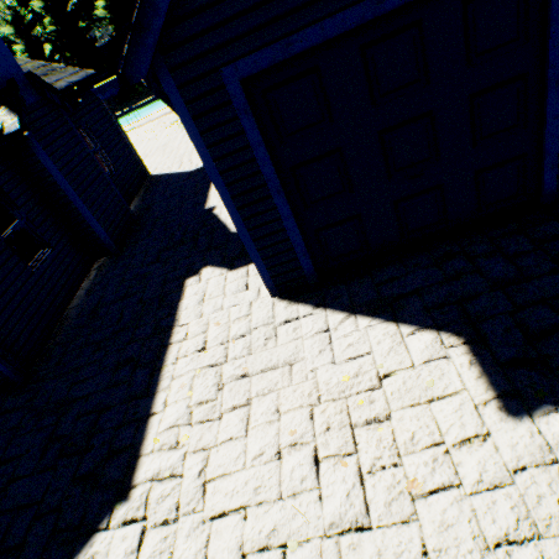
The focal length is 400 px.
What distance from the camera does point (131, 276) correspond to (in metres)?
8.77

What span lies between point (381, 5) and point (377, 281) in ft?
10.00

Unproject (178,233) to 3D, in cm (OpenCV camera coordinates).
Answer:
(-242, -107, 972)

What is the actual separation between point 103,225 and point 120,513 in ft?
25.2

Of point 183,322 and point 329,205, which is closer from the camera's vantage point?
point 329,205

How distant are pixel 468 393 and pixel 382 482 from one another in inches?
46.7

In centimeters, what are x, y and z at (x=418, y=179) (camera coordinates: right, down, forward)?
(180, -126, 522)

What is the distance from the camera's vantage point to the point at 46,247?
8.92 m

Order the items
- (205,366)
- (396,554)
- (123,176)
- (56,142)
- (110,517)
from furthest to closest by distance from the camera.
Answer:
(123,176) > (56,142) > (205,366) > (110,517) > (396,554)

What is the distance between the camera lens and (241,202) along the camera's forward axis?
5.25 m

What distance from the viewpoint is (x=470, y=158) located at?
509 cm

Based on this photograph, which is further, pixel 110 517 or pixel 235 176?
pixel 235 176

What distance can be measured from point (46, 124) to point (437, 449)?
1032 centimetres

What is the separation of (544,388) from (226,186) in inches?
161

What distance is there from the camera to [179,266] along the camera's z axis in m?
8.24

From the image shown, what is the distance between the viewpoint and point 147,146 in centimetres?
2024

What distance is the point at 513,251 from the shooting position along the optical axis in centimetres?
495

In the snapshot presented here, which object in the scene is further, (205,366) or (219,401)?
(205,366)

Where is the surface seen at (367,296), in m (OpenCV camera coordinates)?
(1.20, 0.25, 5.32)

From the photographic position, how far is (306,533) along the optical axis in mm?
3192

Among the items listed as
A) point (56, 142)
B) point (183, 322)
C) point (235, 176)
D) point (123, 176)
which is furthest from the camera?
point (123, 176)

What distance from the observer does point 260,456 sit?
13.0 feet

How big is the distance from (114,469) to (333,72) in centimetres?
518
